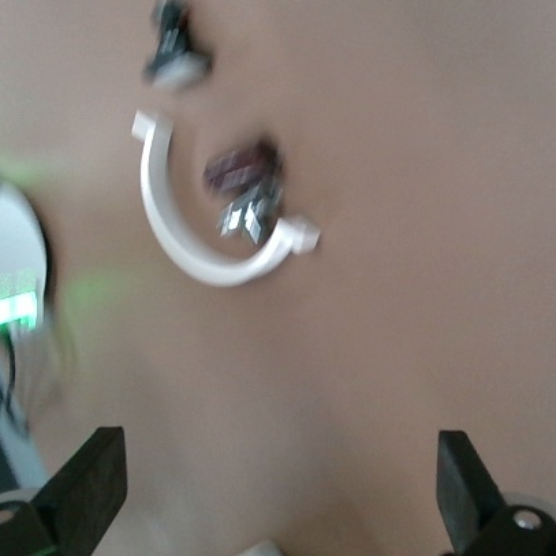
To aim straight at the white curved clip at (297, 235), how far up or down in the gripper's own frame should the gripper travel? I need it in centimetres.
up by 5.9 centimetres
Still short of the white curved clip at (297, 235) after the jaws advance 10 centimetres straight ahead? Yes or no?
yes
